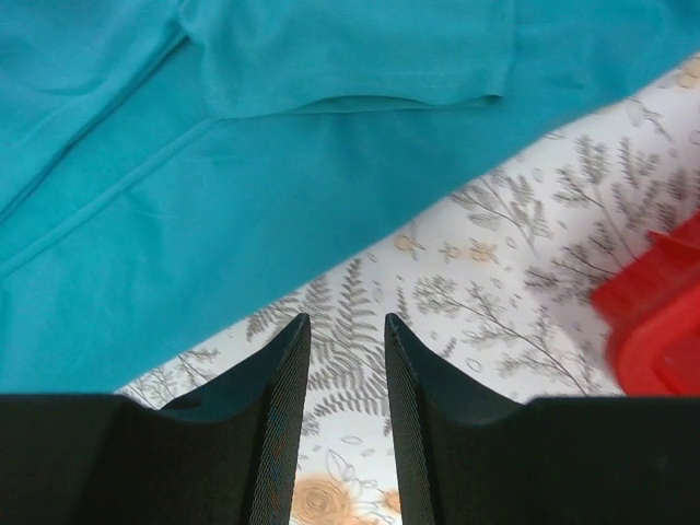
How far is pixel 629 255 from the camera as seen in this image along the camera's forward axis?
22.3 cm

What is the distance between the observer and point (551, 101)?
202 mm

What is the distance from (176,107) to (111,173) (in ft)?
0.182

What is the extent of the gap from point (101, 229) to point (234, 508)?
237 millimetres

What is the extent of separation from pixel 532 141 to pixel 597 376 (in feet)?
0.452

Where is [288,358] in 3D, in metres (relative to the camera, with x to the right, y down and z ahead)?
(-0.015, 0.021, 0.102)

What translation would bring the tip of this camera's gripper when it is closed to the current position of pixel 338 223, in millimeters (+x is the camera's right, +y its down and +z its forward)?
(-5, -43, 84)

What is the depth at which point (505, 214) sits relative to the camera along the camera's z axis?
22.6 cm

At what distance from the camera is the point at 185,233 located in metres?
0.243

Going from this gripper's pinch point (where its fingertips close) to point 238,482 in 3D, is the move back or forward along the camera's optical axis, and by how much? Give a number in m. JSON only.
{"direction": "back", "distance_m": 0.091}

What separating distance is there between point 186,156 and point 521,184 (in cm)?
17.9

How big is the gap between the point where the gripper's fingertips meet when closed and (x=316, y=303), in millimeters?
105

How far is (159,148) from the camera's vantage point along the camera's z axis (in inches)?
9.22

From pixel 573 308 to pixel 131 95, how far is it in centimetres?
26.7

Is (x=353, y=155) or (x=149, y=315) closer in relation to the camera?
(x=353, y=155)

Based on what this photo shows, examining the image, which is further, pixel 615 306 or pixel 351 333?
pixel 351 333

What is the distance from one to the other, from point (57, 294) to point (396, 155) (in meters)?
0.225

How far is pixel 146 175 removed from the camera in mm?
239

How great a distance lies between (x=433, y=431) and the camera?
0.059 metres

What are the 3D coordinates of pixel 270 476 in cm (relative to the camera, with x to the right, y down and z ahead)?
(-1.4, 3.6, 7.4)

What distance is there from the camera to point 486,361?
248mm

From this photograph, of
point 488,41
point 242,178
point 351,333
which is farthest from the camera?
point 351,333

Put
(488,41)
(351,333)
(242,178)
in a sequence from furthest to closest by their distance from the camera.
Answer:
(351,333)
(242,178)
(488,41)

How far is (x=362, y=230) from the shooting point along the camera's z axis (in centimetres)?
23.3

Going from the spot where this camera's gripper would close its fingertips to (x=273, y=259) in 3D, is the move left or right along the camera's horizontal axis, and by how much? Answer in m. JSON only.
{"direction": "left", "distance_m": 0.041}

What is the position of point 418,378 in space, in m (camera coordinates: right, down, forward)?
(0.014, 0.023, 0.088)
